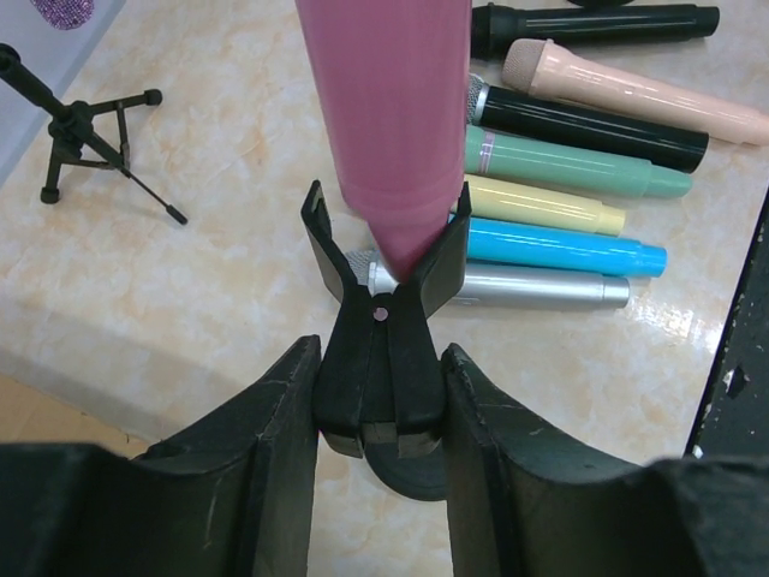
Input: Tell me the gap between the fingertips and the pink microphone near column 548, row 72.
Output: 39.7 centimetres in a straight line.
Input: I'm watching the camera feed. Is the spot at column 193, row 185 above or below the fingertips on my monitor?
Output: In the image, the spot at column 193, row 185 is above the fingertips.
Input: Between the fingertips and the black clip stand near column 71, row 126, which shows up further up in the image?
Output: The black clip stand near column 71, row 126 is further up in the image.
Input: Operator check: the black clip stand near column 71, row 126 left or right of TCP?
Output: Left, as far as I can tell.
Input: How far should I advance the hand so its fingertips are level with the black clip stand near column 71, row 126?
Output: Something like 31.3 centimetres.
